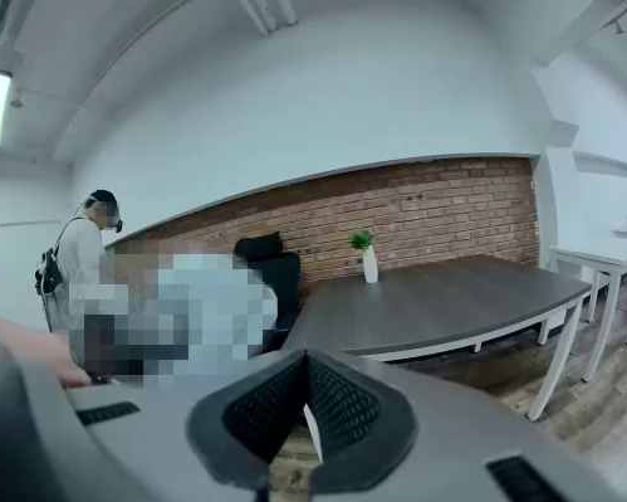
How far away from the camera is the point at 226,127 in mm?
1145

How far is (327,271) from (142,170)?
1.89 metres

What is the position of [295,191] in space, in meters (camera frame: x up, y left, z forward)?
(0.406, 0.119, 1.268)

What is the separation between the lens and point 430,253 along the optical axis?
45.83 inches

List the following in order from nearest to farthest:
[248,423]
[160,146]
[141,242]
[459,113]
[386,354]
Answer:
[248,423] < [386,354] < [459,113] < [160,146] < [141,242]

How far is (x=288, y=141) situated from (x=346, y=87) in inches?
20.69

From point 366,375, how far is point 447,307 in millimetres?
682

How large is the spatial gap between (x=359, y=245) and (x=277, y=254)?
0.53 m

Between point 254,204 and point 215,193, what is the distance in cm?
28.9

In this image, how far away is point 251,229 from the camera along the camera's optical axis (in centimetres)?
135.0

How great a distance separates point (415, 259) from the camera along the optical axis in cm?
118.5

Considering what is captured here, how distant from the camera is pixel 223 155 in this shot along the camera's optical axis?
3.854 feet

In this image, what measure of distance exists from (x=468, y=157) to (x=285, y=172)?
4.119 ft

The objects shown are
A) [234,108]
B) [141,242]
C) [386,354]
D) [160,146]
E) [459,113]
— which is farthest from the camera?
[141,242]

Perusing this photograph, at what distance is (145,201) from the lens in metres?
1.35

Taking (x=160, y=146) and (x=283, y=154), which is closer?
(x=283, y=154)

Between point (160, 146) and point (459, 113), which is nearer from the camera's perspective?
point (459, 113)

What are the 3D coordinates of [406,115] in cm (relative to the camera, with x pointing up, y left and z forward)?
(83.8, -57.4, 96.7)

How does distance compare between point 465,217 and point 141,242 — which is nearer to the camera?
point 465,217

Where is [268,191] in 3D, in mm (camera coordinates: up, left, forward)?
(422, 320, 1298)

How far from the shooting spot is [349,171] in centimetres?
119.4

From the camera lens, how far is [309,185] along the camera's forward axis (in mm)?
1248

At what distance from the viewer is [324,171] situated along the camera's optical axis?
1091 mm
